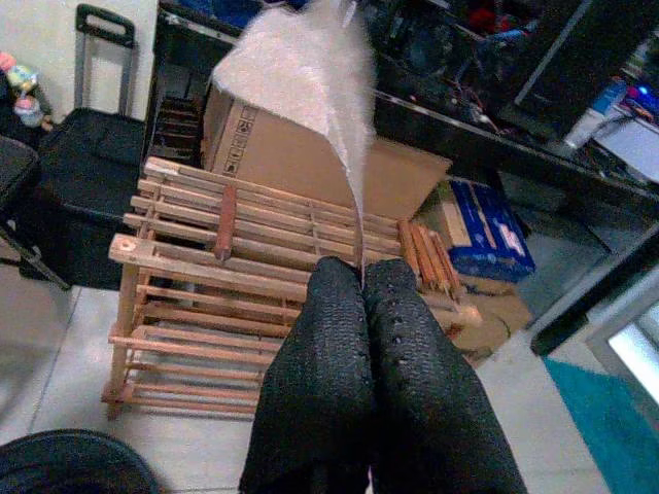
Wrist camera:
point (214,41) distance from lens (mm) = 600
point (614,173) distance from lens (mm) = 961
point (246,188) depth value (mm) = 730
